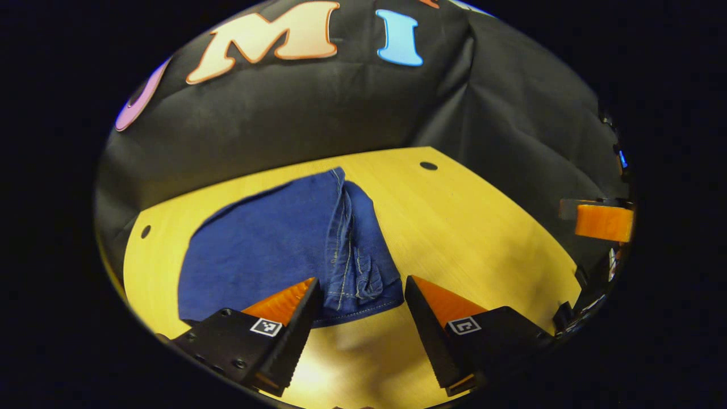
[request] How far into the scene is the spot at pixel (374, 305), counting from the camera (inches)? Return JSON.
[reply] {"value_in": 6.9}
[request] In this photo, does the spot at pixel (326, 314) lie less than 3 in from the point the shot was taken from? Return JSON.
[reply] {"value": false}
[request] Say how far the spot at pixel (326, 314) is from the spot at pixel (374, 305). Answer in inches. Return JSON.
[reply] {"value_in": 2.1}
